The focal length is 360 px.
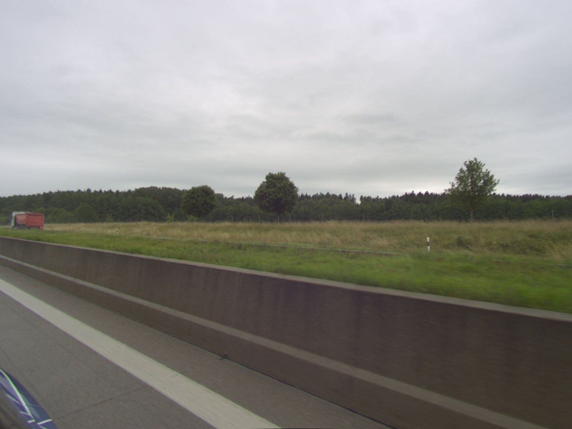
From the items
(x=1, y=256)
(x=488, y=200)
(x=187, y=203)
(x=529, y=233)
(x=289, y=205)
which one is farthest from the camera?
(x=187, y=203)

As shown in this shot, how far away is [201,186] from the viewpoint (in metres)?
69.9

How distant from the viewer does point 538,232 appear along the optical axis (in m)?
22.8

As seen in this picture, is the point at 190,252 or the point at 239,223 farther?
the point at 239,223

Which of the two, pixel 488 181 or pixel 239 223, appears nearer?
pixel 488 181

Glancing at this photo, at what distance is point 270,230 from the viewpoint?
39997 millimetres

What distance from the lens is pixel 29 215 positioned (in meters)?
61.0

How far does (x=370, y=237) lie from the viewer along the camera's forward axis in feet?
95.1

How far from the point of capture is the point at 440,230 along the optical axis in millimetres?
28234

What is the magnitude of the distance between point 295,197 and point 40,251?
146 feet

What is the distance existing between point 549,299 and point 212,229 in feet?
151

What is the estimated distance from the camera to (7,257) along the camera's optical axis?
11.8 meters

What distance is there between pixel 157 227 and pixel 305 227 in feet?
101

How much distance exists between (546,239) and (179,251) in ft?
76.5

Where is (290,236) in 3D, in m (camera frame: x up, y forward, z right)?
(-2.16, 35.76, 0.44)

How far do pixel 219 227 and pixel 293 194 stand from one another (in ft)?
39.9

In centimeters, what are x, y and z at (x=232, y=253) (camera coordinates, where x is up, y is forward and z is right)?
(-75, 716, -106)

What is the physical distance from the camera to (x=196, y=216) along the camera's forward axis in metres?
69.7

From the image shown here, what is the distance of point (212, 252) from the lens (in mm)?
7375

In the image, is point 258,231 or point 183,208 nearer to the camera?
point 258,231

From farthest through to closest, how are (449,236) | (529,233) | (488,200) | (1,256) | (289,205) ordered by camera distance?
1. (289,205)
2. (488,200)
3. (449,236)
4. (529,233)
5. (1,256)

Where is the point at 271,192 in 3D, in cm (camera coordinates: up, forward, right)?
(314, 5144, -204)

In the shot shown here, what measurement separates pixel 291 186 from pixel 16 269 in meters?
43.8
